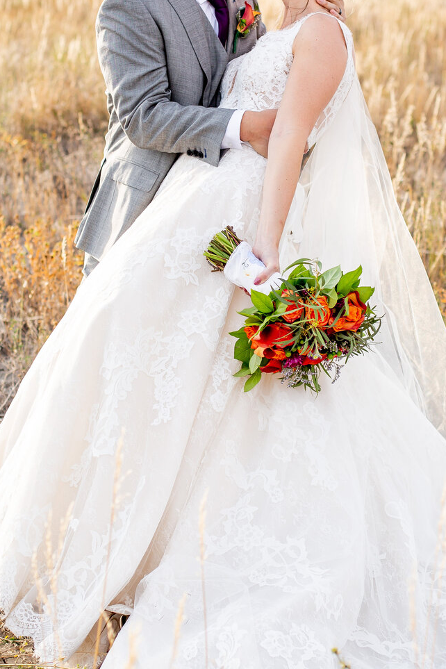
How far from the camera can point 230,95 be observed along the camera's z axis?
8.69ft

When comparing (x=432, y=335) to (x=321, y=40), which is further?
(x=432, y=335)

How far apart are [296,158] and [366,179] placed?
0.39m

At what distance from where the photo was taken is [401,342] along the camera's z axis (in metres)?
2.93

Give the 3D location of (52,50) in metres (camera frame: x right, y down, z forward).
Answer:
(-1.58, -2.63, 7.83)

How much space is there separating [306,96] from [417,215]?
7.47 ft

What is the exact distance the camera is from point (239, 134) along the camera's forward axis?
2.55m

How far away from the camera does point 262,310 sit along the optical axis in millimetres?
2239

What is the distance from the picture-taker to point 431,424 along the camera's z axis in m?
2.85

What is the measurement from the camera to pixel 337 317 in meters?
2.27

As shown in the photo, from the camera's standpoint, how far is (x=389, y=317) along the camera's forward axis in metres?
2.92

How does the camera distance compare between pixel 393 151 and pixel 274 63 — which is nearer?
pixel 274 63

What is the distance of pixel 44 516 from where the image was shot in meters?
2.48

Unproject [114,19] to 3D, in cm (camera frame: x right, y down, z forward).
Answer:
(-34, -98, 260)

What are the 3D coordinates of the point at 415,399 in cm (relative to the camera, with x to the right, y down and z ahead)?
(66, 22, 291)

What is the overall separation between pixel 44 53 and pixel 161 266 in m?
6.29

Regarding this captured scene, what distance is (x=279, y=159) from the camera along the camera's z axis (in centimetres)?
243

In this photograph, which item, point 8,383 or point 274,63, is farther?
point 8,383

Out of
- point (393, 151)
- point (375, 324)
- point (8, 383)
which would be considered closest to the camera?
point (375, 324)

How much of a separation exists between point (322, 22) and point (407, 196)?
5.99 feet

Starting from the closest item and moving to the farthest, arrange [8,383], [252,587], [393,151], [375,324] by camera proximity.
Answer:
[252,587]
[375,324]
[8,383]
[393,151]

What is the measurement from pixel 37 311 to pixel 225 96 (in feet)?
6.54

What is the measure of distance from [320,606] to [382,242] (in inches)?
47.1
